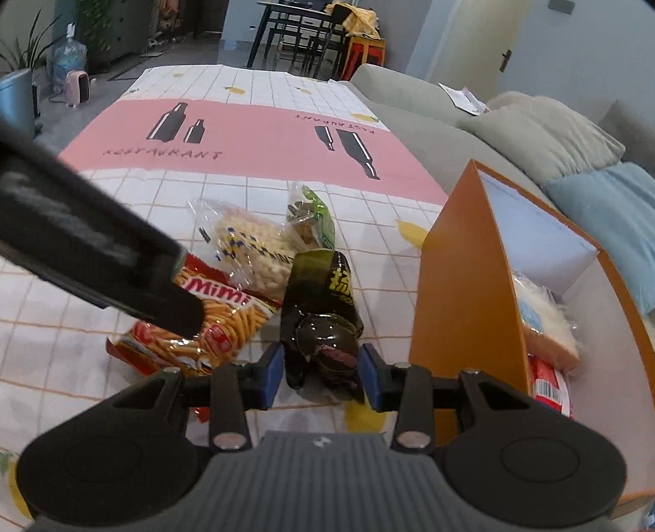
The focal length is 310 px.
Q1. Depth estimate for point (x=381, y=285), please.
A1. 275 millimeters.

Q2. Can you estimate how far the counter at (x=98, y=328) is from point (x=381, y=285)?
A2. 231 millimeters.

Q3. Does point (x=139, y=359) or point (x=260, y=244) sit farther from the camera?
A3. Point (x=260, y=244).

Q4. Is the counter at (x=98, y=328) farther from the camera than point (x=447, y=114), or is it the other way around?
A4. Point (x=447, y=114).

